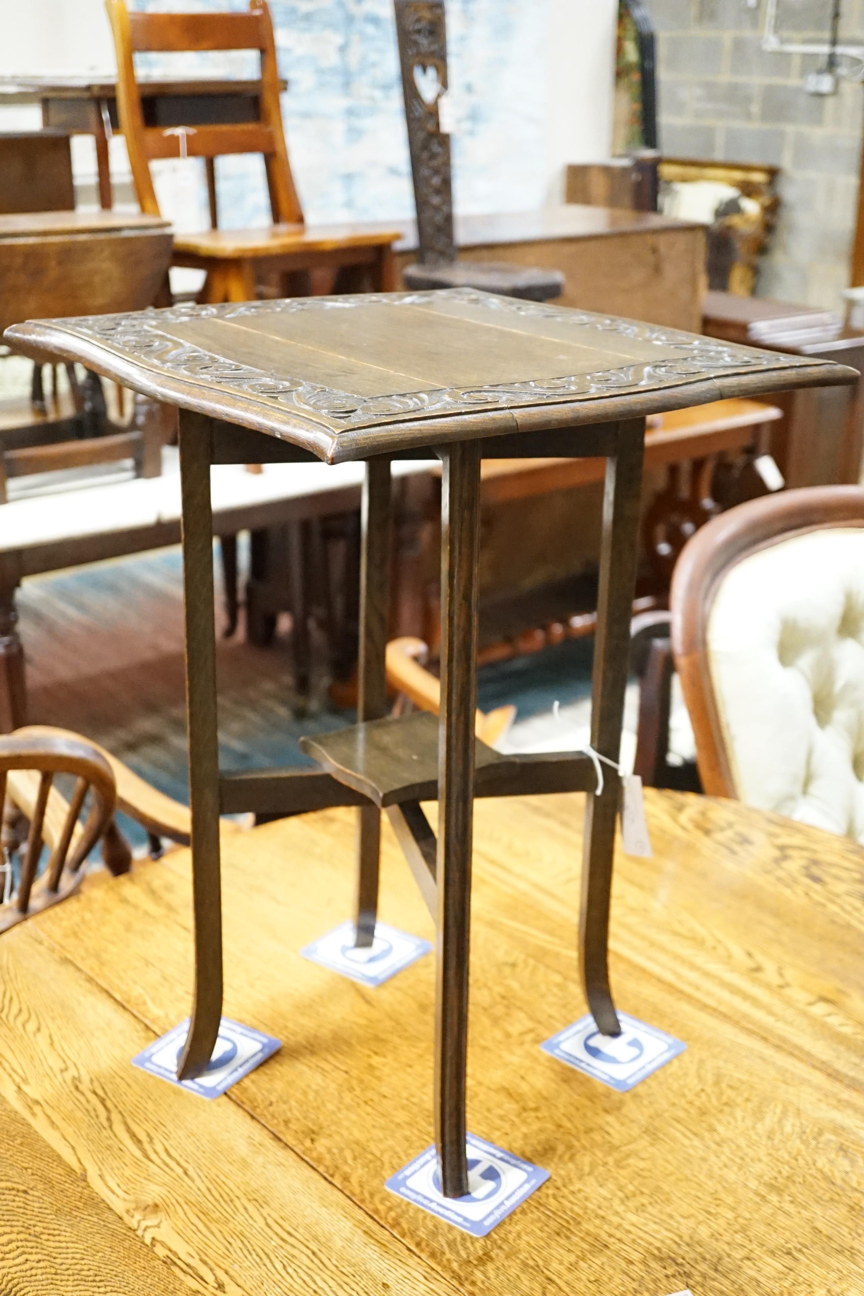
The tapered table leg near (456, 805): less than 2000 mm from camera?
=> yes
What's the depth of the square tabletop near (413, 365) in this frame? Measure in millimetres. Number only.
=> 1618
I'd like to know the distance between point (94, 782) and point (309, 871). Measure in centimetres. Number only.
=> 25.7
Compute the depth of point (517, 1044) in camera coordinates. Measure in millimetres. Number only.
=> 1948
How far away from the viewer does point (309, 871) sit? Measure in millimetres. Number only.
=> 2282
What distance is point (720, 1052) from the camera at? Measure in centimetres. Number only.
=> 193.1
